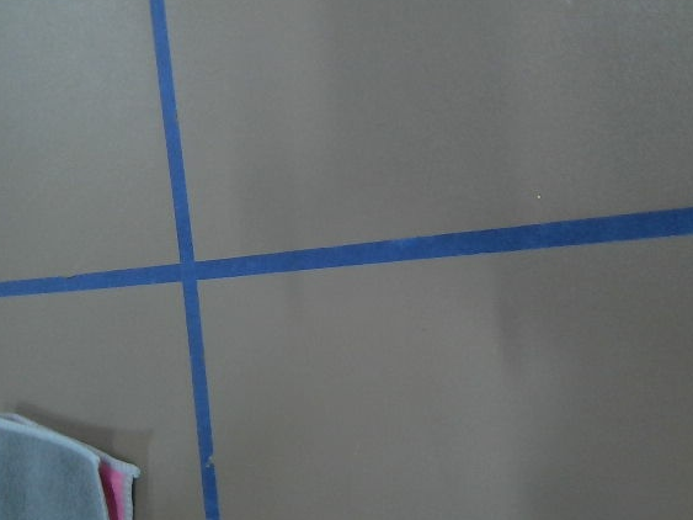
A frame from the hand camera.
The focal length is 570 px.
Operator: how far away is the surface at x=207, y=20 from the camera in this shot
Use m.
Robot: 0.301
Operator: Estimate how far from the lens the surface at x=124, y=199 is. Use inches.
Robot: 13.1
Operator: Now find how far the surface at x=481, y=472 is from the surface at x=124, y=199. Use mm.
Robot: 244
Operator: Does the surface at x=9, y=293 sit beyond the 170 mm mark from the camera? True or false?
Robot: True
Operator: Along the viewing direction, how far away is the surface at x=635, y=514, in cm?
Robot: 22.5
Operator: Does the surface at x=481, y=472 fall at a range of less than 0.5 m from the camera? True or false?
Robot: True
